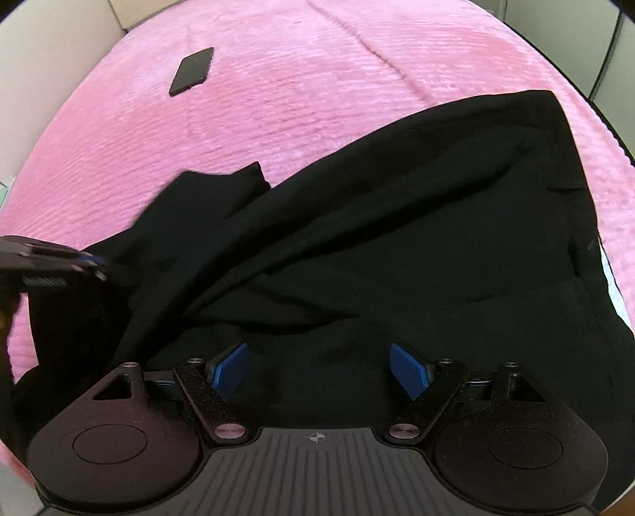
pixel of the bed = x=318, y=119
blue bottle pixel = blue bottle not found
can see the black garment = true
